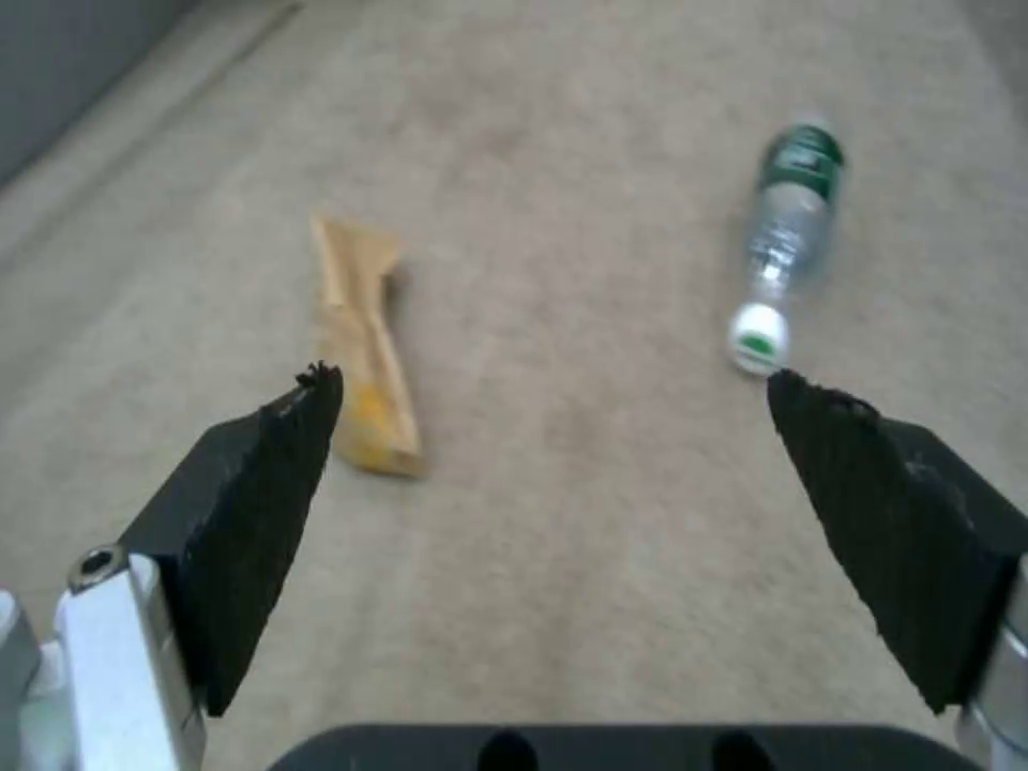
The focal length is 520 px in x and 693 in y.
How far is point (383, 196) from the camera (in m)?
0.538
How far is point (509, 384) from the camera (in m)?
0.380
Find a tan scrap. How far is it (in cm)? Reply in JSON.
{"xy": [359, 344], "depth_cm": 34.4}
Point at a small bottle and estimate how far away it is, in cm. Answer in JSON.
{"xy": [790, 229], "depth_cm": 36.0}
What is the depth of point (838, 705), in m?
0.247
